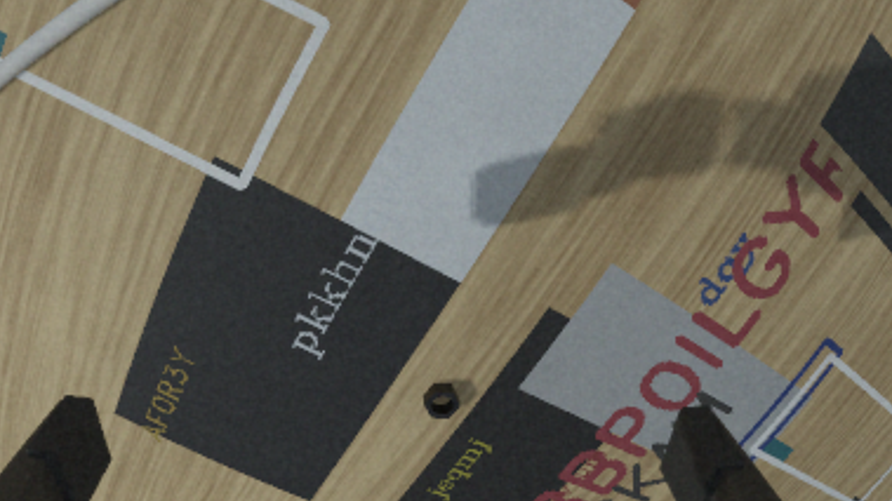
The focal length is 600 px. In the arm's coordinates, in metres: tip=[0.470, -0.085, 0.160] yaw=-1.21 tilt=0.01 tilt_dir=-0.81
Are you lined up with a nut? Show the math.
Nut: at (446, 408)
Going straight down, the gripper lands at: (386, 273)
Error right in the picture ≈ 0.019 m
Error up in the picture ≈ -0.043 m
Picture right, in the arm's axes = (cos(yaw), sin(yaw)) = (cos(-1.21), sin(-1.21)) = (0.353, -0.936)
Picture up, in the arm's axes = (-sin(yaw), cos(yaw)) = (0.936, 0.353)
Move = error right × picture right + error up × picture up = 0.019 × (0.353, -0.936) + (-0.043) × (0.936, 0.353) = (-0.034, -0.033) m
New position = tip + move = (0.470, -0.085) + (-0.034, -0.033) = (0.436, -0.118) m
Distance to move = √((-0.034)² + (-0.033)²) = 0.047 m
Lined up (within 0.02 m)? 0.047 ≥ 0.02, so no
